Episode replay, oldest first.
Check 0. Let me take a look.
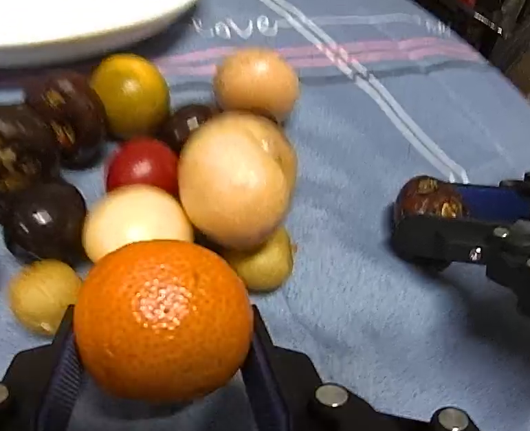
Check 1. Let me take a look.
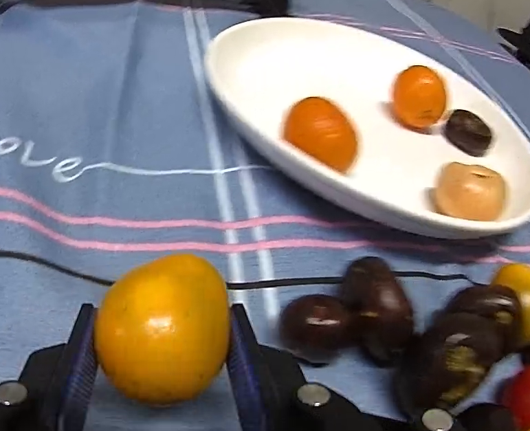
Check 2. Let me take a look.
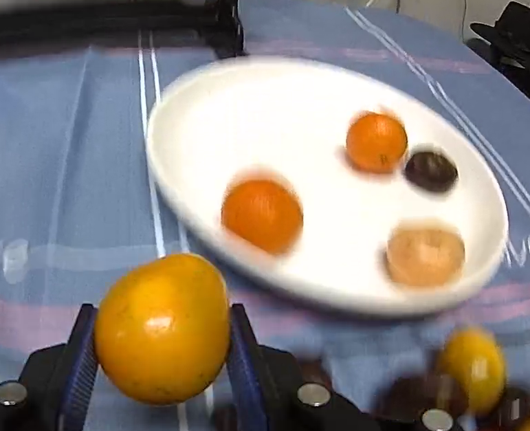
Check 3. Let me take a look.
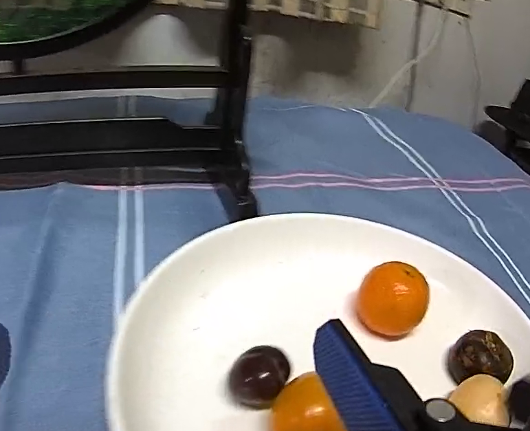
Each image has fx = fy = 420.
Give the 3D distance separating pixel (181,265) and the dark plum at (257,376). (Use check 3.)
82 mm or so.
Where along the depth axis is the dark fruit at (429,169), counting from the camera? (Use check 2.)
About 293 mm.
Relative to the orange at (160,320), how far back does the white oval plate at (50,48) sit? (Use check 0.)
The gap is 91 mm.
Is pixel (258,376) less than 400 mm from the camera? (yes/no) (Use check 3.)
Yes.
